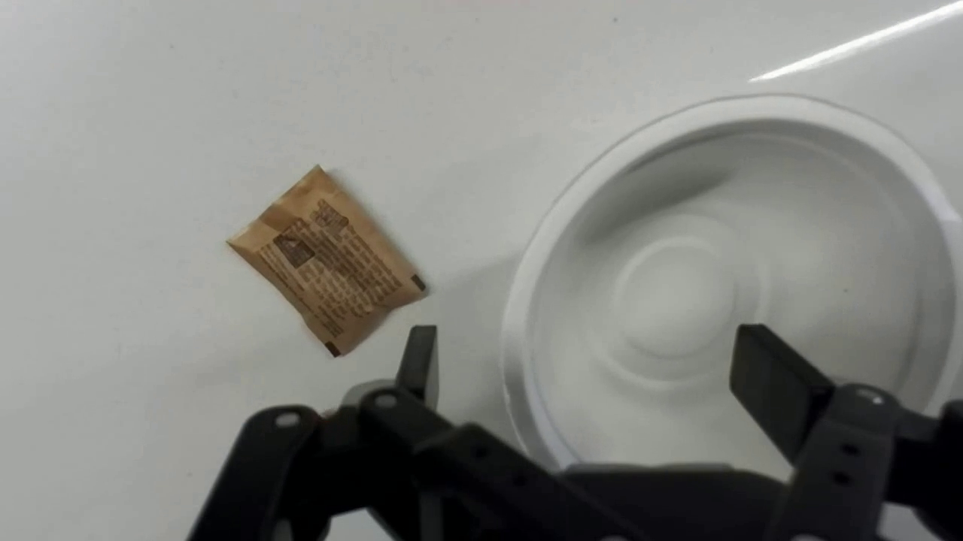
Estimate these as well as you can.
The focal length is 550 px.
Input: is the brown packet thinner than 1.5 inches across
Output: No
